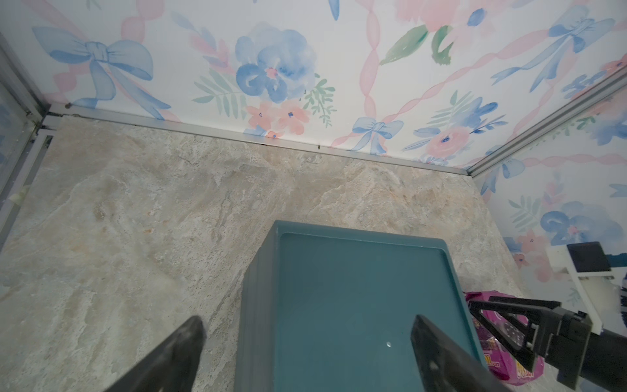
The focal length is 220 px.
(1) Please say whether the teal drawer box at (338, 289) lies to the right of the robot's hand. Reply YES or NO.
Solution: YES
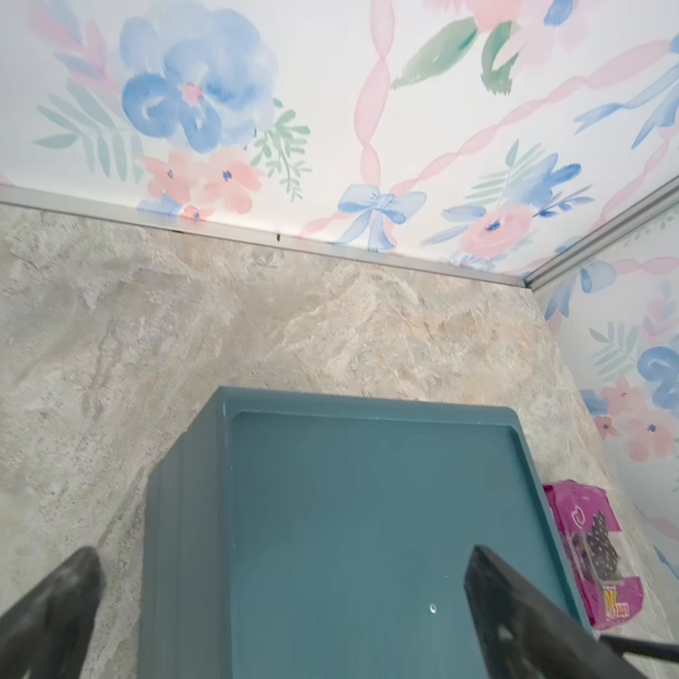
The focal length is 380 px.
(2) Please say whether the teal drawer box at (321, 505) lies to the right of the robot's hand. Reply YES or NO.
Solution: YES
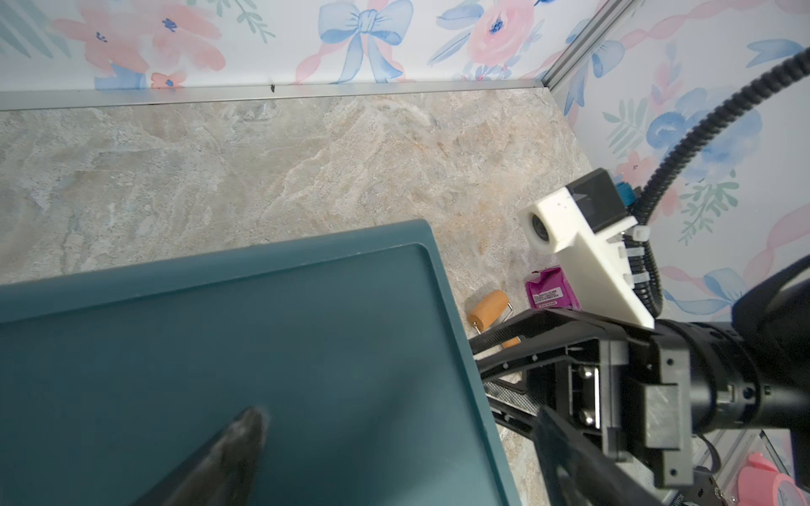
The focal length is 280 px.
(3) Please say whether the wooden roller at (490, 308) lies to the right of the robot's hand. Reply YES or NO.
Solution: YES
